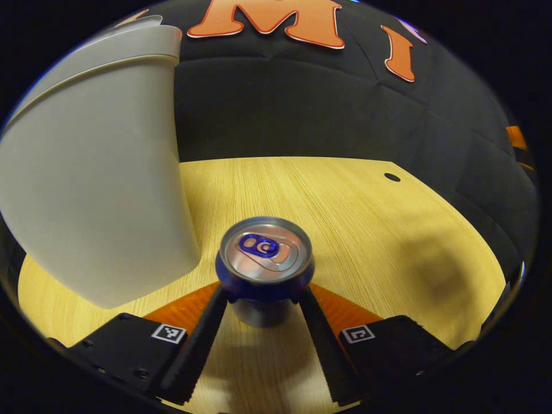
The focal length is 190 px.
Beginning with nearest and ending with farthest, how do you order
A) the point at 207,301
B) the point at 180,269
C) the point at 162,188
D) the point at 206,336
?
the point at 206,336 → the point at 207,301 → the point at 162,188 → the point at 180,269

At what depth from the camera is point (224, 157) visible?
1.519 ft

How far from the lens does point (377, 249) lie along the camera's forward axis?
0.803 ft

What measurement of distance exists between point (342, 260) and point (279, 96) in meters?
0.402

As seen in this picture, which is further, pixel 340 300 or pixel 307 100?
pixel 307 100

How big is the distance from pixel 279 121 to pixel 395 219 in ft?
1.188

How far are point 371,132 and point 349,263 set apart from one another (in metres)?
0.463

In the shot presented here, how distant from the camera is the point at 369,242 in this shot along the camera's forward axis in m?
0.256

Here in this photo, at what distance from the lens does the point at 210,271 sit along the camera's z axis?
8.14 inches

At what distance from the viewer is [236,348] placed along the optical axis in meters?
0.124

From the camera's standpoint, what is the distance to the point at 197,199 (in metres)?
0.330

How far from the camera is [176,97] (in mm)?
302

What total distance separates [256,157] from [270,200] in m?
0.215

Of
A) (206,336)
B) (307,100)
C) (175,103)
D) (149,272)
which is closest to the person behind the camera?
(206,336)

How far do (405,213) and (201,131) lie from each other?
0.514 m

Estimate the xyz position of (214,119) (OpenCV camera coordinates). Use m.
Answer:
(-0.140, -0.237, 0.372)

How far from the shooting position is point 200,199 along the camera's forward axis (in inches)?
12.94

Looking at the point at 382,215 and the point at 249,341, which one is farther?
the point at 382,215

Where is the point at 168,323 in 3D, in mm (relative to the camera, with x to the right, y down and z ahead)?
(-57, 73, 68)

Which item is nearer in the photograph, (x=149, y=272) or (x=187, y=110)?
(x=149, y=272)

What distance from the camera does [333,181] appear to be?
41.0 cm

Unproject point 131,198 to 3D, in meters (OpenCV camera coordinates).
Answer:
(-0.111, -0.008, 0.111)

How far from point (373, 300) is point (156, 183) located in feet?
0.881
